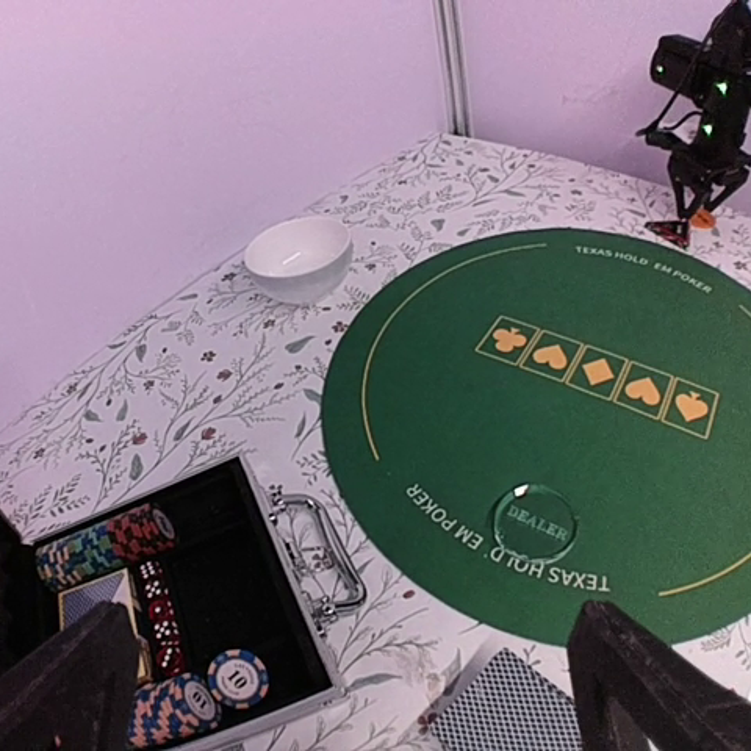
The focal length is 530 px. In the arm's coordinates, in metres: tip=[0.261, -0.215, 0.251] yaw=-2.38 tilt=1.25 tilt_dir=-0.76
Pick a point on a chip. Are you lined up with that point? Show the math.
Chip: pixel (237, 673)
Going straight down, the gripper lands at: (419, 747)
Offset right in the picture ≈ -0.111 m
Offset up in the picture ≈ 0.047 m
Picture right, in the arm's axes = (cos(yaw), sin(yaw)) = (cos(-2.38), sin(-2.38)) = (-0.724, -0.690)
Picture up, in the arm's axes = (-sin(yaw), cos(yaw)) = (0.690, -0.724)
Move = offset right × picture right + offset up × picture up = -0.111 × (-0.724, -0.690) + 0.047 × (0.690, -0.724) = (0.113, 0.043) m
Target = tip + move = (0.261, -0.215) + (0.113, 0.043) = (0.374, -0.172) m
Length of the move = √(0.113² + 0.043²) = 0.121 m
Lined up (within 0.02 m)? 0.121 ≥ 0.02, so no
